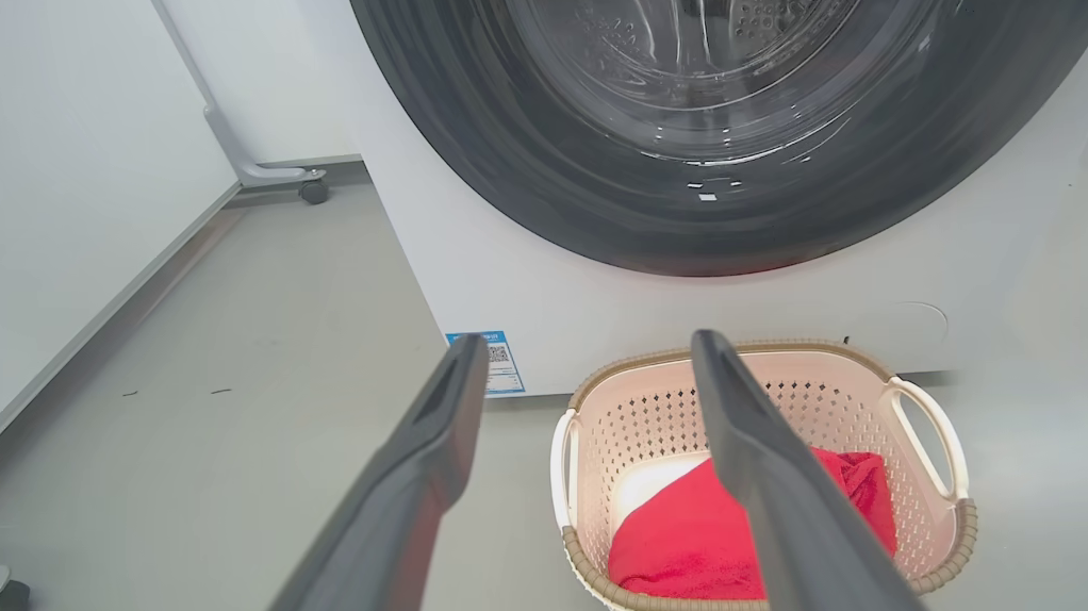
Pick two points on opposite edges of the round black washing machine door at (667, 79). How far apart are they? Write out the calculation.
Physical size ≈ 42.0 cm
Edges: (385, 79), (1061, 79)
Apparent size = 1061 - 385 = 676 px
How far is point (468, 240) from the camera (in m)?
0.457
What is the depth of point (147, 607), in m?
0.472
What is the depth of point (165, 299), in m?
0.868
